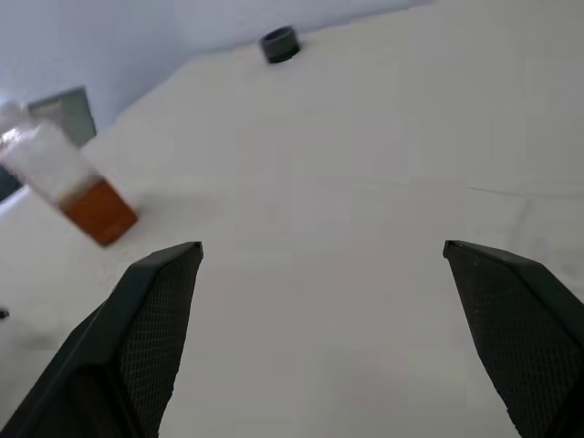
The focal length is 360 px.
Along the viewing direction, how far away is the spot at pixel 43,175 (cm)? Leave out the unit.
Answer: 33.3
Kindly provide the distance between the spot at pixel 43,175 and the spot at pixel 175,253. Give it in cm. Leave out the unit.
Answer: 32.5
Where along the depth axis is the spot at pixel 100,215, counting from the camera (cm)? Leave out the unit.
Answer: 37.7
Depth of the spot at pixel 116,213 from the viewer (cm)? Leave out the unit.
Answer: 38.8
